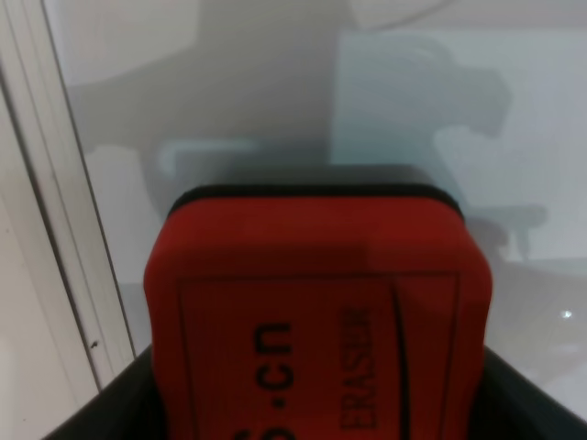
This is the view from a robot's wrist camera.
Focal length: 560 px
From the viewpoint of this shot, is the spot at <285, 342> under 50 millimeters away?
no
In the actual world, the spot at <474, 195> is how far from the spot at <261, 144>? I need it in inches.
1.8 inches
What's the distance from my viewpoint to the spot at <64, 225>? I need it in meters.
0.117 meters
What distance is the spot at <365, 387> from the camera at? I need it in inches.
3.7 inches
